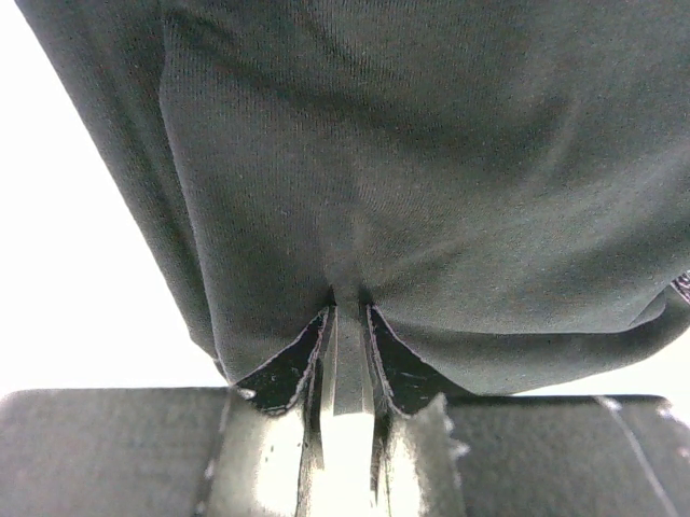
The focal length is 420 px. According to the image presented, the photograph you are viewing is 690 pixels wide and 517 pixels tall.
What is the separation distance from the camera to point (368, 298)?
5.30 inches

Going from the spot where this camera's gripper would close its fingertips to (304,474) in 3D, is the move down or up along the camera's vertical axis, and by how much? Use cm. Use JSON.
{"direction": "down", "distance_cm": 2.5}

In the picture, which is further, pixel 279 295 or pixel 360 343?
pixel 360 343

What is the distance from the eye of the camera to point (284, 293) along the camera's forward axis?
4.96 inches

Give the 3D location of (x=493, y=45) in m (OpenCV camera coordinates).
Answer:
(0.029, -0.044, 0.086)

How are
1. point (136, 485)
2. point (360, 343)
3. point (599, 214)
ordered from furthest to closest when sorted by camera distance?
1. point (360, 343)
2. point (599, 214)
3. point (136, 485)

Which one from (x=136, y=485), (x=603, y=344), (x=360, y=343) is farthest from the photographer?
(x=603, y=344)

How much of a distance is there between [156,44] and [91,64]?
1.3cm

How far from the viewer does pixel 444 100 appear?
9.3cm

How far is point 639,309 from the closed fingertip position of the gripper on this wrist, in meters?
0.12

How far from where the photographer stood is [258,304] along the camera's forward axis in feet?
0.41

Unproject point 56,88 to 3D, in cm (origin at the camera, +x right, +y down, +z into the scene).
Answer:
(-5.8, -3.4, 8.2)

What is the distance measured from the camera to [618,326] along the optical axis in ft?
0.59

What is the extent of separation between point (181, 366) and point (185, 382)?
0.44 inches

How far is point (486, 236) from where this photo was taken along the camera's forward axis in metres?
0.12

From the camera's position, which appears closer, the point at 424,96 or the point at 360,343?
the point at 424,96

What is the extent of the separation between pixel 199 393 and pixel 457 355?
144 mm

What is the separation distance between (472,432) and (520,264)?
103mm

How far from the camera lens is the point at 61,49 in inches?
3.03

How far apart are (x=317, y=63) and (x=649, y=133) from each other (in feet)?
0.27

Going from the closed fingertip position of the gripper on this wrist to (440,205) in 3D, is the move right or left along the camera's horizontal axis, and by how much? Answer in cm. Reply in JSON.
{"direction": "right", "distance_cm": 2.4}

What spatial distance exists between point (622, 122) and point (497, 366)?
109 mm

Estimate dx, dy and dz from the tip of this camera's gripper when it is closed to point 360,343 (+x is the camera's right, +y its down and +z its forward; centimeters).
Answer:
(0.5, 1.1, 0.2)

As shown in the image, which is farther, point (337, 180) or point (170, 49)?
point (337, 180)

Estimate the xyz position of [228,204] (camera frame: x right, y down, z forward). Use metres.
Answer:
(-0.030, -0.014, 0.103)

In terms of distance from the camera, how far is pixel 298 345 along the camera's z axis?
0.10 m

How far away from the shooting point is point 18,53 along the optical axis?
0.08 metres
